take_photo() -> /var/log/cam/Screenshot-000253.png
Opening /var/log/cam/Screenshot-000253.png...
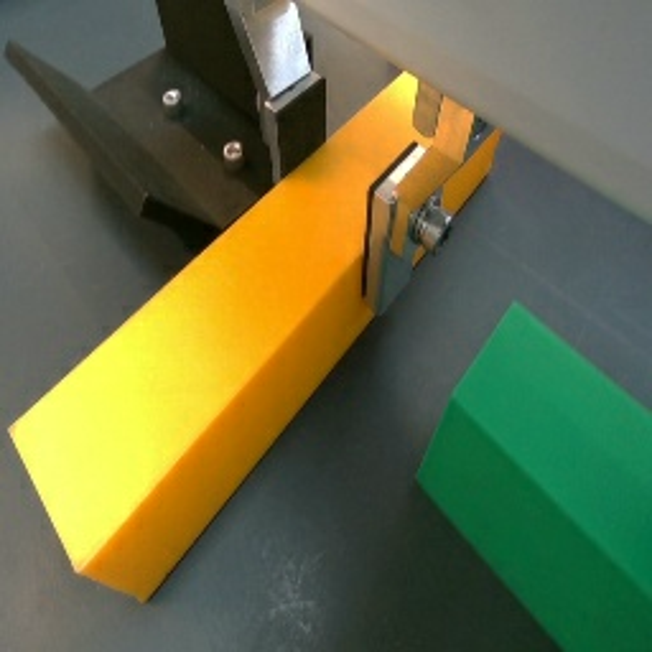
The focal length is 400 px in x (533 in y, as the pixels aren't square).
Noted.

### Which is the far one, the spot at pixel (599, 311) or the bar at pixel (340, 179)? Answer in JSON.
{"answer": "spot at pixel (599, 311)"}

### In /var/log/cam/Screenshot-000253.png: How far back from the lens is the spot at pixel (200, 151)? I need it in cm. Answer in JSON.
{"answer_cm": 19.6}

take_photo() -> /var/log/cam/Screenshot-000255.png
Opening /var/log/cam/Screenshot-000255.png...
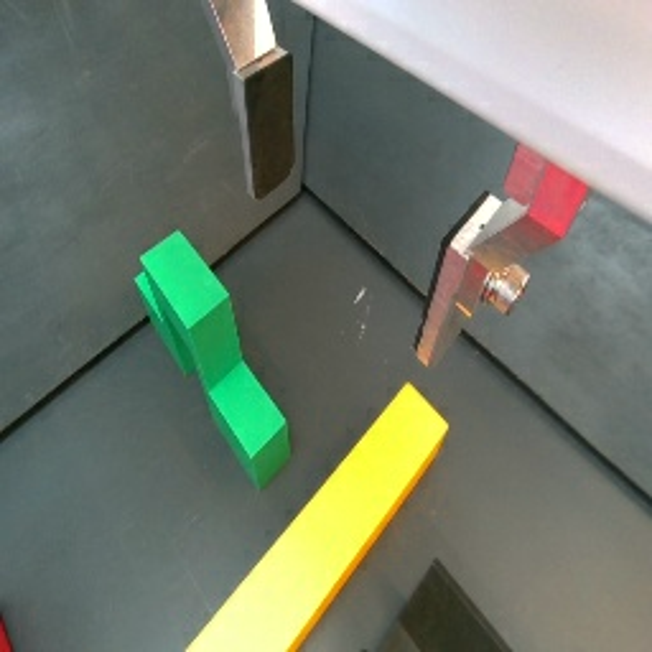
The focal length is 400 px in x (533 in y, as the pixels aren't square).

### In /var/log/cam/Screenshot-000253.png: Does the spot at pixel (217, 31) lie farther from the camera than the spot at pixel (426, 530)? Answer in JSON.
{"answer": true}

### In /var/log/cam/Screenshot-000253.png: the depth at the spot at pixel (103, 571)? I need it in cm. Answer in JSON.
{"answer_cm": 9.1}

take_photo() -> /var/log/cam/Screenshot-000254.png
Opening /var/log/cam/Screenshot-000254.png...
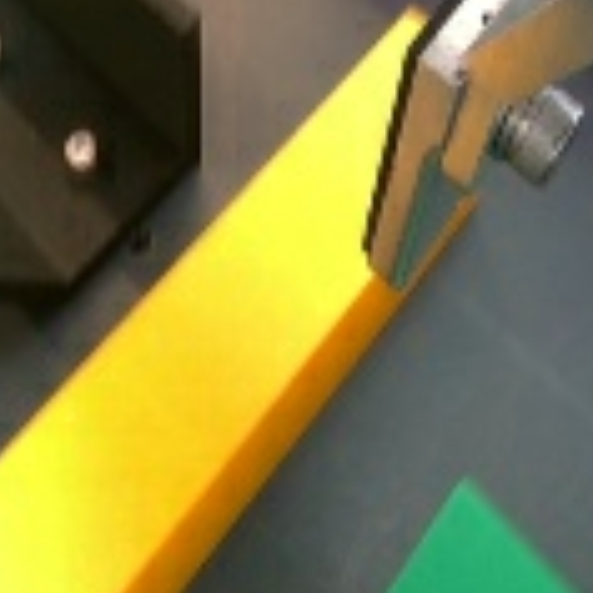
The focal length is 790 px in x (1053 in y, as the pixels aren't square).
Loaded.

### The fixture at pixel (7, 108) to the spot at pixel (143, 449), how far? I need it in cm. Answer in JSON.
{"answer_cm": 12.0}

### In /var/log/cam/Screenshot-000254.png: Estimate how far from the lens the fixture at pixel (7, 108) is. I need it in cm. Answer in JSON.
{"answer_cm": 25.0}

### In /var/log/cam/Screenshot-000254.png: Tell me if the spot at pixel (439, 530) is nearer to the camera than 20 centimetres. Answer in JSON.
{"answer": true}

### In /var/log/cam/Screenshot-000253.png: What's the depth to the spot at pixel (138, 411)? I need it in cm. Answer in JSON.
{"answer_cm": 9.9}

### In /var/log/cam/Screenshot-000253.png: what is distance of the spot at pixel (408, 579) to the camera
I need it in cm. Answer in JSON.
{"answer_cm": 11.9}

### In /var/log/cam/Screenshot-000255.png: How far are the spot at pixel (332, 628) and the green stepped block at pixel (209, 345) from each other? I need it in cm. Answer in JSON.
{"answer_cm": 15.5}

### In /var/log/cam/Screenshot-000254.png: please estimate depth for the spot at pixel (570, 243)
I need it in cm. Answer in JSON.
{"answer_cm": 25.7}

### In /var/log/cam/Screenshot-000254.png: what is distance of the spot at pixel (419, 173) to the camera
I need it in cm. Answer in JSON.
{"answer_cm": 12.9}

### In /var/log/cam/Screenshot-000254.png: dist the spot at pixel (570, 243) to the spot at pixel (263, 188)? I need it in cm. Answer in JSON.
{"answer_cm": 10.5}

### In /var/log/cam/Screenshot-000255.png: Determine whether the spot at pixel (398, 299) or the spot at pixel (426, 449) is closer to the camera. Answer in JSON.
{"answer": "spot at pixel (426, 449)"}

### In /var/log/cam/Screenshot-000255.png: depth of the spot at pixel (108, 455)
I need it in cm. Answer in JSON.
{"answer_cm": 30.3}

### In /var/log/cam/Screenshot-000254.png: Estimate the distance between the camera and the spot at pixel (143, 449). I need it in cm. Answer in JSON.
{"answer_cm": 17.6}

